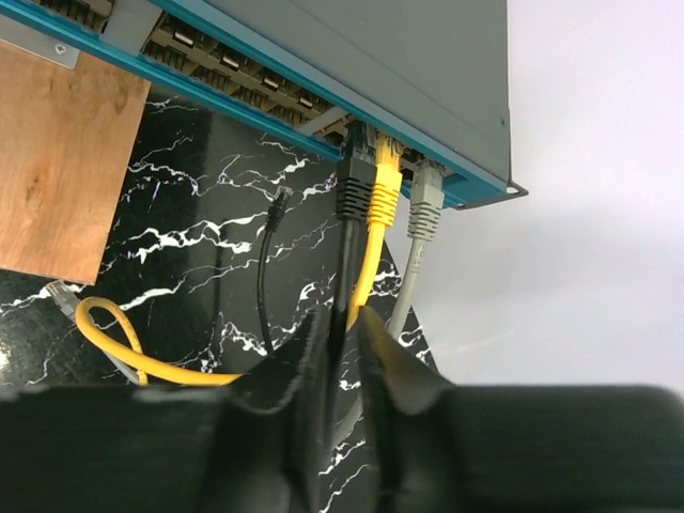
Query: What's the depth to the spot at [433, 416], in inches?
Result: Its depth is about 1.6 inches.
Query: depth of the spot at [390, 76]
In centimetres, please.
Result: Somewhere near 14.8 centimetres.
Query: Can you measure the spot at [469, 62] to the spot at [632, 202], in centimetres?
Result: Around 22.6 centimetres.
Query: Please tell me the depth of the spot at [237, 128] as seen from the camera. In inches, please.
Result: Depth: 17.4 inches.
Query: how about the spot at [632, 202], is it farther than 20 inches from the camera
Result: Nope
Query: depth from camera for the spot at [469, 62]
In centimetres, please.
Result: Approximately 18.3 centimetres.
